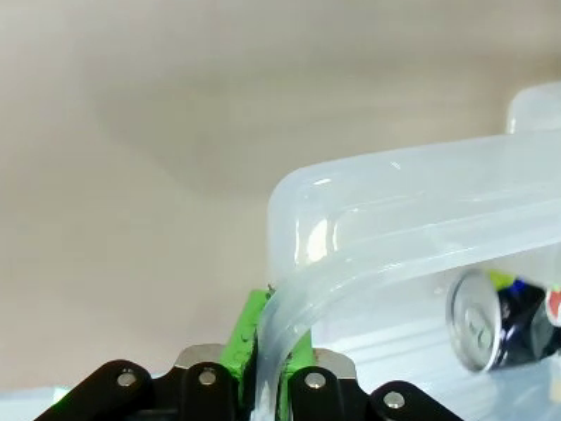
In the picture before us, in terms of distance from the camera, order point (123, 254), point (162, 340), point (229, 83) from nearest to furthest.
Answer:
point (229, 83)
point (123, 254)
point (162, 340)

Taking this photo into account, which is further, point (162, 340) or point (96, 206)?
point (162, 340)

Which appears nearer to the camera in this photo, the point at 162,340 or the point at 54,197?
the point at 54,197

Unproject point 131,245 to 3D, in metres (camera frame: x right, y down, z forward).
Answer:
(-0.106, 0.026, 0.355)

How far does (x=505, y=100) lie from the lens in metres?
0.364

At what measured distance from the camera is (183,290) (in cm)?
38.2

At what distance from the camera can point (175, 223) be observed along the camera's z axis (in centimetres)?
35.4

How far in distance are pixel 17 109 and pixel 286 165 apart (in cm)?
18.5

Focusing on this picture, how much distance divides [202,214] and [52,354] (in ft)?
0.597

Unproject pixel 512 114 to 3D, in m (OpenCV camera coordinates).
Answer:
(0.183, -0.074, 0.370)

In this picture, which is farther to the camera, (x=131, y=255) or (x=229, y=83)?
(x=131, y=255)

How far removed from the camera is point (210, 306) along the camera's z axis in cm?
39.4

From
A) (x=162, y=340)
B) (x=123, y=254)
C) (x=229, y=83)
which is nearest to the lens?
(x=229, y=83)

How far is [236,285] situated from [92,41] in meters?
0.208

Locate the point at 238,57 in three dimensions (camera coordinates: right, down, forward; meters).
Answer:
(-0.025, -0.096, 0.309)

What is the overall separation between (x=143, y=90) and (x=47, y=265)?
0.150 metres

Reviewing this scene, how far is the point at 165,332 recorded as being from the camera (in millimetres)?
398

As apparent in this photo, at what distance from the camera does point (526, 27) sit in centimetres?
33.9

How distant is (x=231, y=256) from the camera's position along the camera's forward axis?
377mm

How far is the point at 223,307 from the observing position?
15.64 inches

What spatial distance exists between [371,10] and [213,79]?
112 mm

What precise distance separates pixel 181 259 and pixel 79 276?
0.256 feet

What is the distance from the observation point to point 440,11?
1.053 feet
